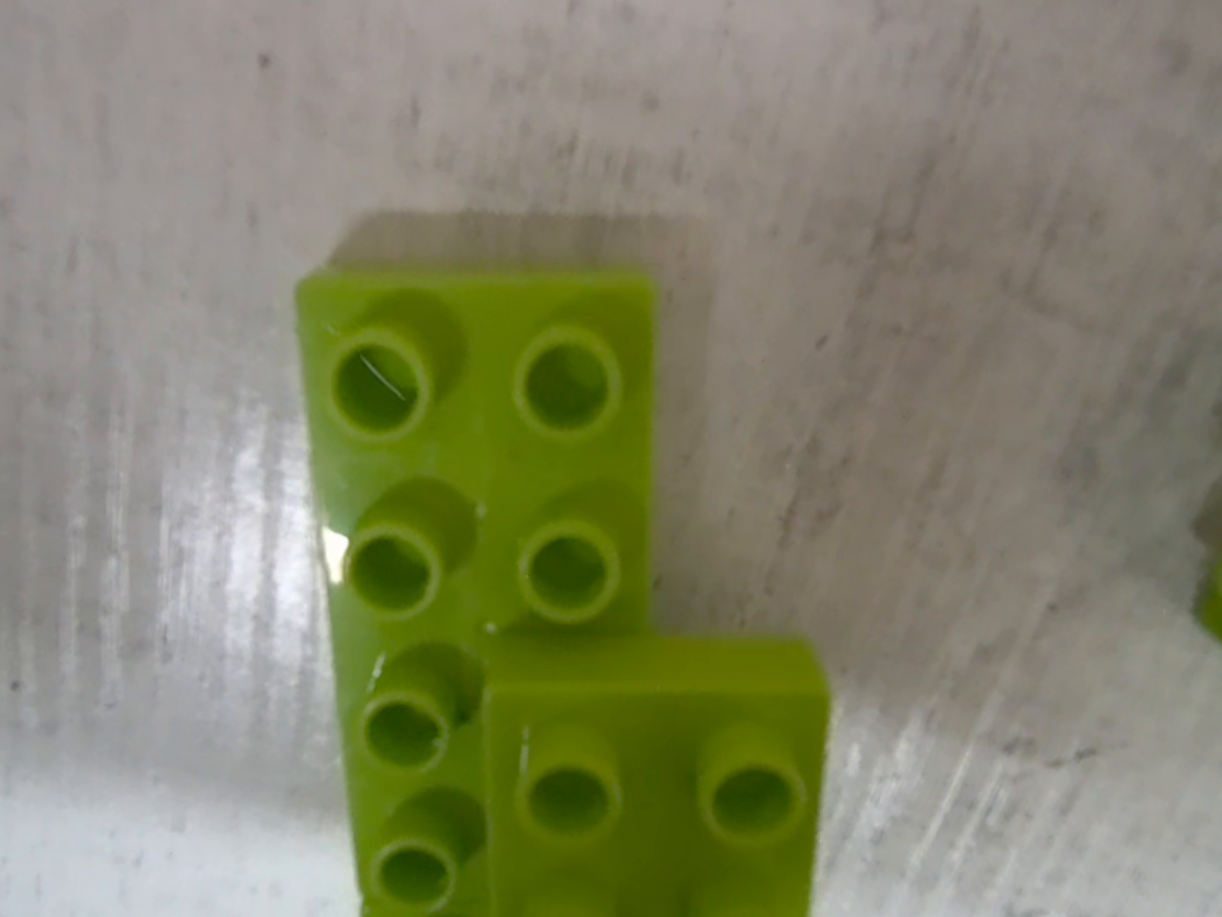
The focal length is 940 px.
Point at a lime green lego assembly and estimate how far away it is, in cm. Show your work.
Location: (583, 770)
Opposite edges: (349, 809), (822, 760)
Apparent size = √((822 - 349)² + (809 - 760)²) = 476 px
Physical size ≈ 4.9 cm
Distance from the camera = focal length · physical size / apparent size = 940 · 4.9 / 476 = 9.7 cm
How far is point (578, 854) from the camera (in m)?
0.092
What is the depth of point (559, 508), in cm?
8.9
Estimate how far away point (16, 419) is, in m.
0.096
